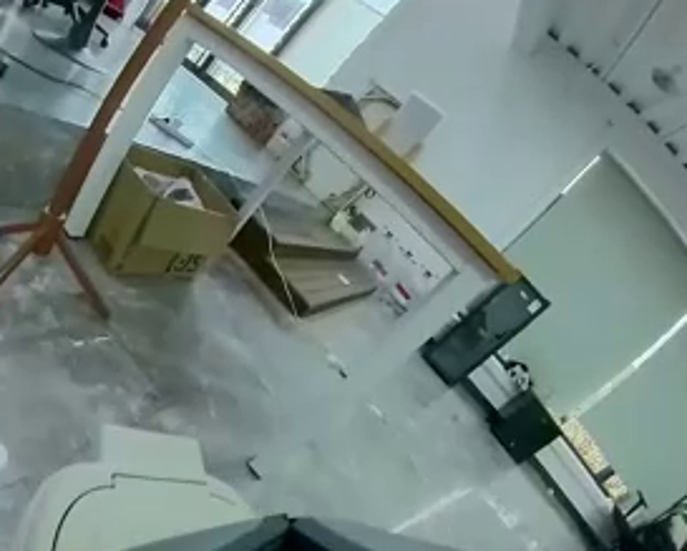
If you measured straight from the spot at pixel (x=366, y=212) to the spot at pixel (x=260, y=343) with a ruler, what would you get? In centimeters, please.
~262.8 cm
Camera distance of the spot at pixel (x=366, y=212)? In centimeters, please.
Its depth is about 382.6 cm.
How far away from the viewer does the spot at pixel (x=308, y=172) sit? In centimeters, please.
It's roughly 386.4 cm from the lens.
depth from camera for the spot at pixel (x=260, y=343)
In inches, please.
Depth: 55.6 in.
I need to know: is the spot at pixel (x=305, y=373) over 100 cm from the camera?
Yes.
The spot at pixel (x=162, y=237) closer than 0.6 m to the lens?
No.
